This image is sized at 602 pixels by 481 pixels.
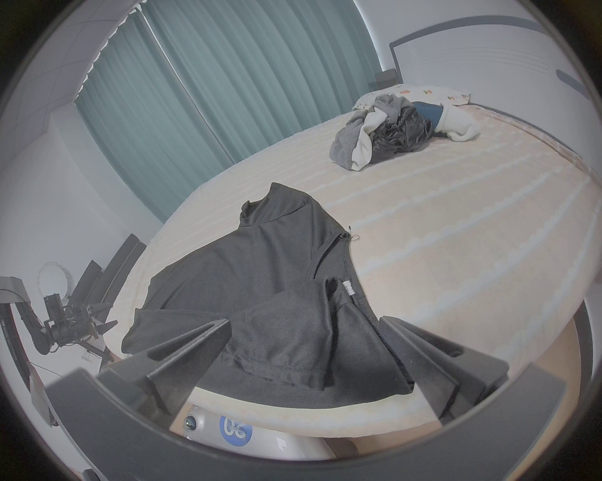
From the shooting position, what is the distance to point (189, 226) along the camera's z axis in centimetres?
60.8

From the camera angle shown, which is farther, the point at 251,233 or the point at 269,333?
the point at 251,233

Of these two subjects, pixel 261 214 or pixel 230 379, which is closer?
pixel 230 379

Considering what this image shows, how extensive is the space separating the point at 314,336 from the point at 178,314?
0.28 m

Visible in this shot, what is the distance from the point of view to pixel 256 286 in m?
0.24

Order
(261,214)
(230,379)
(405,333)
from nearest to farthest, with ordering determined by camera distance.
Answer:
(405,333)
(230,379)
(261,214)

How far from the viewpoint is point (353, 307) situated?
0.525 feet

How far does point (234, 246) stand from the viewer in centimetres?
34.0

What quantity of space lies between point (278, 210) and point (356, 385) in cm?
33.2

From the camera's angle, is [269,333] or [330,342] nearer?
[330,342]

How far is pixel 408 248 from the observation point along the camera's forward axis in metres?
0.18

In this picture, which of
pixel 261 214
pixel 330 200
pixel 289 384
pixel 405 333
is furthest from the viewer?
pixel 261 214

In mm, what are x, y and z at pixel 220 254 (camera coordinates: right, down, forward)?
(-182, 31, 344)

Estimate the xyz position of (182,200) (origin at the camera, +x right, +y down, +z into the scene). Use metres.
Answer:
(-1.624, -0.553, 1.896)

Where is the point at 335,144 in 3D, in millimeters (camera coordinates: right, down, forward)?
(95, -259, 394)

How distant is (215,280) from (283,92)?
1.68 m

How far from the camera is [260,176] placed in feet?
2.05

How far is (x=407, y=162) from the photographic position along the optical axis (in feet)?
0.98

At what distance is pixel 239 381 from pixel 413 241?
0.901ft

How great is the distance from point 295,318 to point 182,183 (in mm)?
2294

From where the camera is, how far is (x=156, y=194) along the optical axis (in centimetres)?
179.6

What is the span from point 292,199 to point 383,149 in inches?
9.51

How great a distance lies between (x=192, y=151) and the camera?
1.45m
